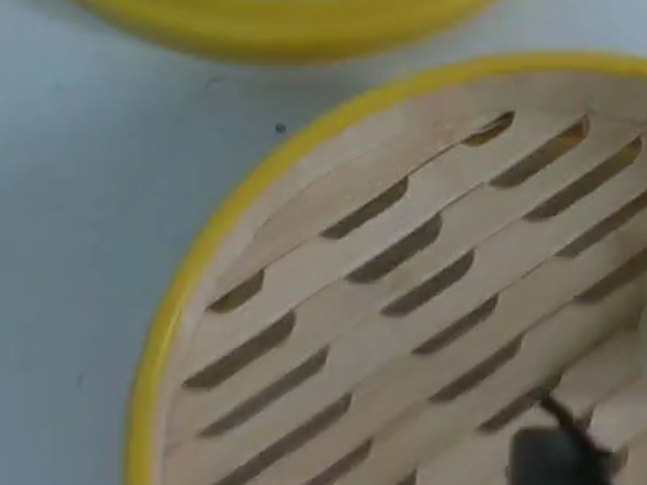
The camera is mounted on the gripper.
In camera coordinates, the surface at [44, 49] has a depth of 0.464 m.
The distance between the lens and the surface at [549, 369] is 0.405 m.
distance from the surface at [208, 173] to the surface at [44, 49] is roughly 0.066 m
